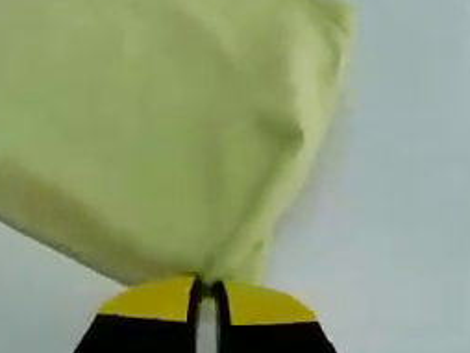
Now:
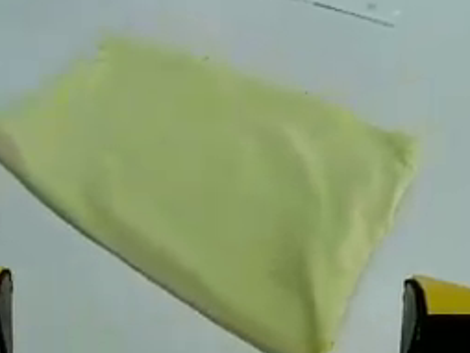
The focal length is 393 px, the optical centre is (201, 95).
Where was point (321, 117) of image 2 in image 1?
[210, 17]
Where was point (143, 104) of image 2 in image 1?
out of view
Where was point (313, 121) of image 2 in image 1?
[200, 23]
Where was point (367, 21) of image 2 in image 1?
out of view
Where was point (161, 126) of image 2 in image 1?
out of view
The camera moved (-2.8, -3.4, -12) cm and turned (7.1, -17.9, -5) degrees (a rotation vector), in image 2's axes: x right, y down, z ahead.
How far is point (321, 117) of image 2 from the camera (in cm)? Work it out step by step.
Same point in image 1: (210, 17)
Lens distortion: small
Without the rotation = (210, 17) rotated by (-7.1, 17.9, 5) degrees = (342, 70)
Parallax in y = 70 - 117 = -47 px
Pixels from centre = 70 - 95 = -25 px
Depth = (focal length * move down - pixels from centre * move ahead) / parallax = (393 * (-3.4) - (-25) * (-12)) / (-47) = (-1336.2 - 300) / (-47) = -1636.2 / (-47) = 34.8 cm
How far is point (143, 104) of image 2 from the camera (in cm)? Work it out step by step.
Same point in image 1: out of view, so can't triangulate
Depth ~ 38.3 cm
